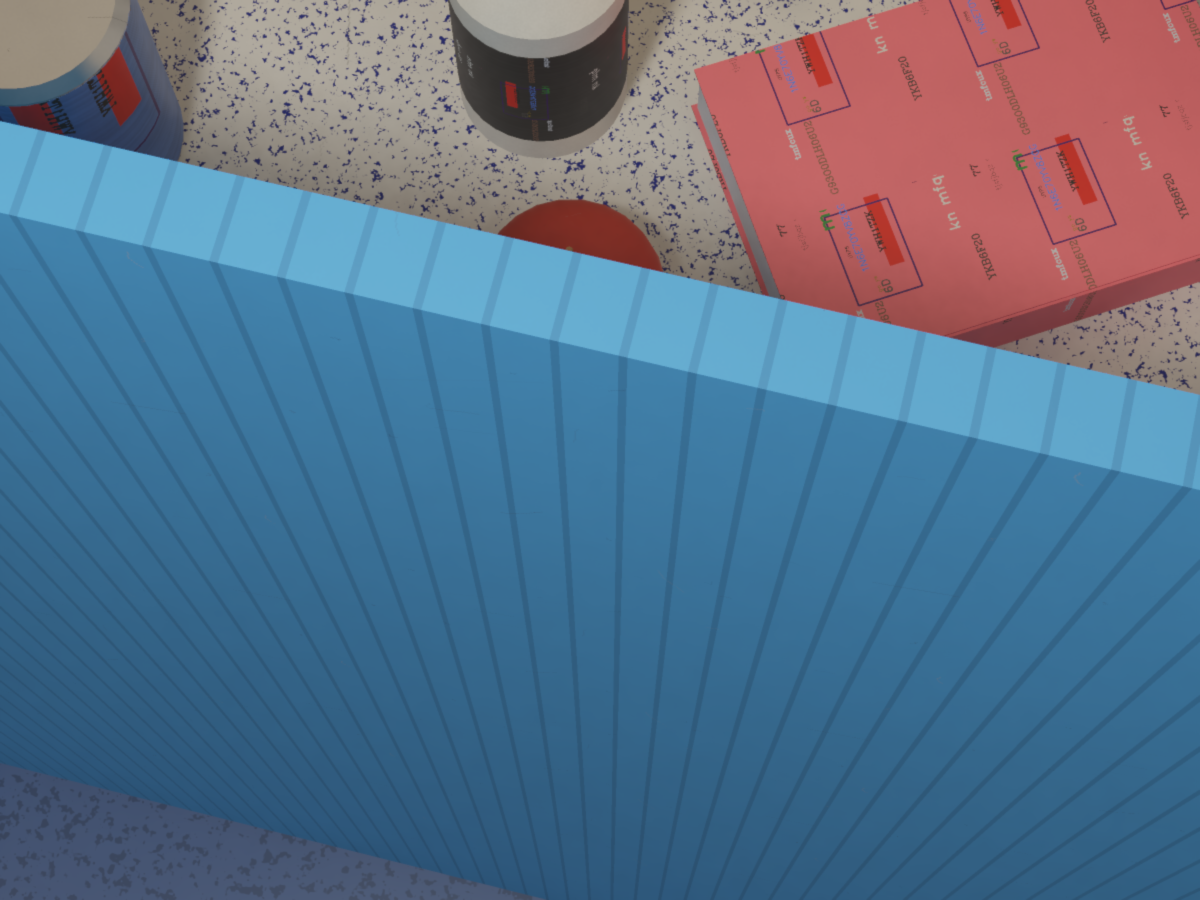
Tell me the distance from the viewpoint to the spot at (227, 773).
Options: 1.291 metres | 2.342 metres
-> 1.291 metres
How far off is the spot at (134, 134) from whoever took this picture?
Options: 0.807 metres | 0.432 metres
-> 0.807 metres
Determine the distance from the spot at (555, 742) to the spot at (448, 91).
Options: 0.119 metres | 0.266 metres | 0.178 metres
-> 0.266 metres
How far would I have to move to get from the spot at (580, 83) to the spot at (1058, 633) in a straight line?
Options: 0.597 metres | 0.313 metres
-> 0.313 metres
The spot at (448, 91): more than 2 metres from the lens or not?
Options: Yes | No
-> No
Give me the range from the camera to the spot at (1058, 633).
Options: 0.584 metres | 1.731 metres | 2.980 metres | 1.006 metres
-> 0.584 metres
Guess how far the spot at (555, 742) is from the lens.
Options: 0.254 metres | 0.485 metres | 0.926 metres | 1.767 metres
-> 0.926 metres
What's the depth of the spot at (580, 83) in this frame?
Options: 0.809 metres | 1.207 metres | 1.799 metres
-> 0.809 metres
